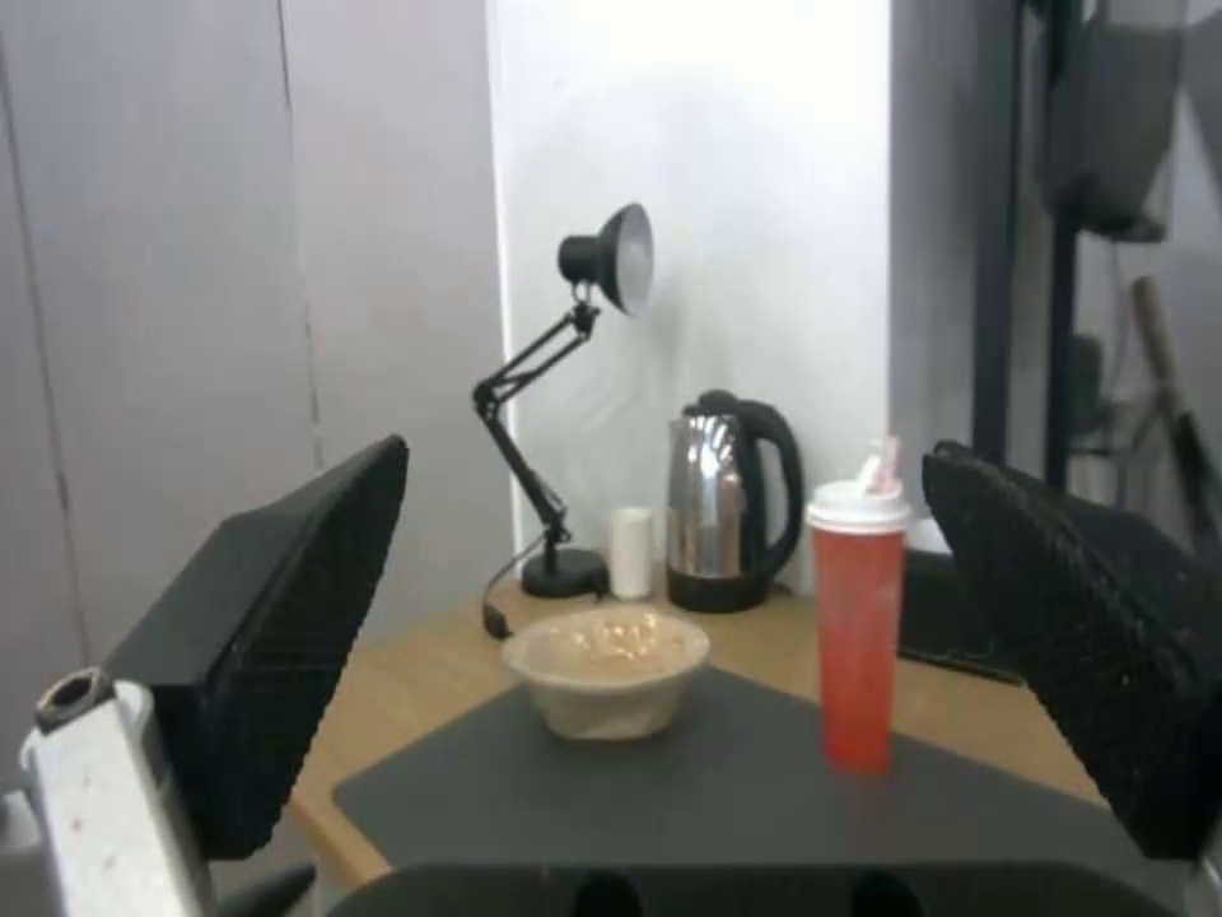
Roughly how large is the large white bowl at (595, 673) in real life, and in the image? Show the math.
True size ≈ 17.0 cm
Endpoints: (518, 677), (698, 668)
Size in pixels = √((698 − 518)² + (677 − 668)²) = 180 px
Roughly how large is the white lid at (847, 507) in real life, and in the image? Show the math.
True size ≈ 8.2 cm
Endpoints: (807, 507), (909, 507)
Size in pixels = 909 − 807 = 102 px
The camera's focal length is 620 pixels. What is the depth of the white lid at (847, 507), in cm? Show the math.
Distance from the camera = focal length × true size ÷ size in pixels = 620 × 8.2 ÷ 102 = 49.8 cm
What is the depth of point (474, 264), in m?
1.343
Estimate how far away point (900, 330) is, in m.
0.834
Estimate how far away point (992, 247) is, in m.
0.815
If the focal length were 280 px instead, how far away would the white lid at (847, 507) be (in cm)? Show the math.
Distance from the camera = focal length × true size ÷ size in pixels = 280 × 8.2 ÷ 102 = 22.5 cm
